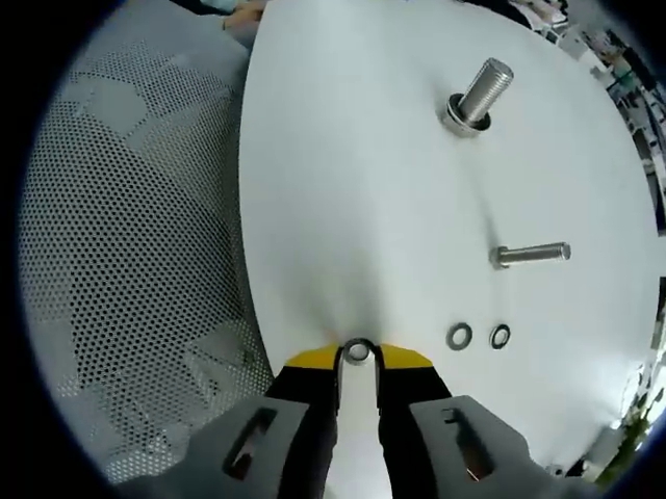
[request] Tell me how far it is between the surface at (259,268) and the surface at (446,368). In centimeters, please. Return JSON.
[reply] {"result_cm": 14.1}
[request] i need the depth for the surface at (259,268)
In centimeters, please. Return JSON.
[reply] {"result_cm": 13.0}
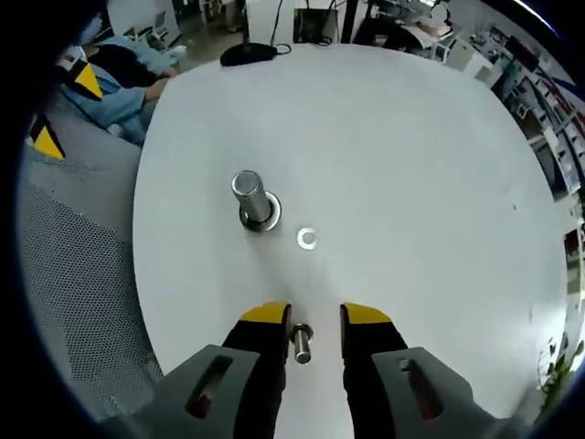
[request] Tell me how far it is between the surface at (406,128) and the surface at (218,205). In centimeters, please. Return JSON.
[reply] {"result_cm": 26.5}
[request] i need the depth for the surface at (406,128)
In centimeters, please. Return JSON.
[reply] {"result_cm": 23.1}
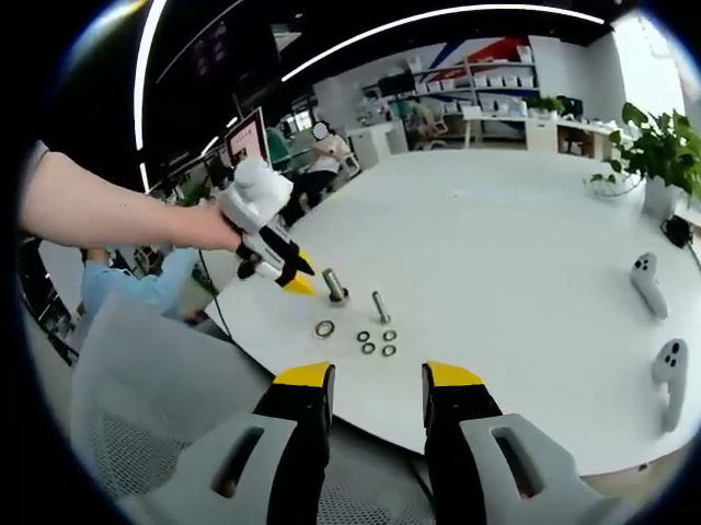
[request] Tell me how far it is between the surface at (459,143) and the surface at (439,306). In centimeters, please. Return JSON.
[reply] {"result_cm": 482.6}
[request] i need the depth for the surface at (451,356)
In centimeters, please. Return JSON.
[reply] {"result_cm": 26.1}
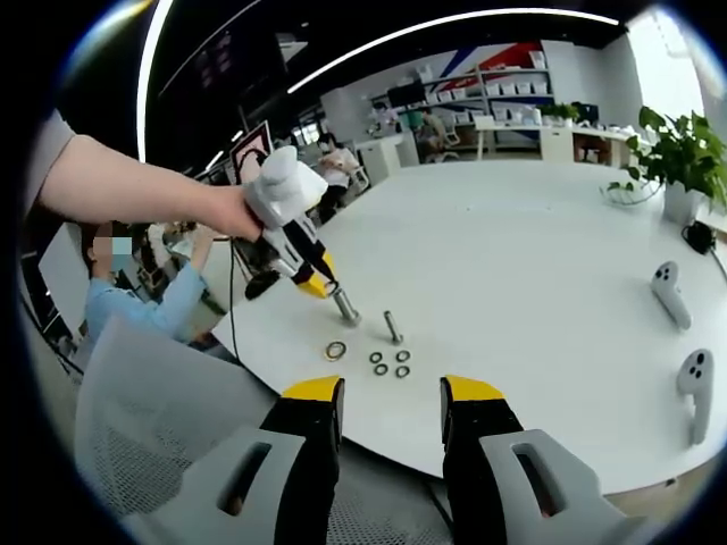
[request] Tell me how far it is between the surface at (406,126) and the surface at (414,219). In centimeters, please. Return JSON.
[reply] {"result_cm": 392.2}
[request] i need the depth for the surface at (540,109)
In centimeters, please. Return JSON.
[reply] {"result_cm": 212.0}
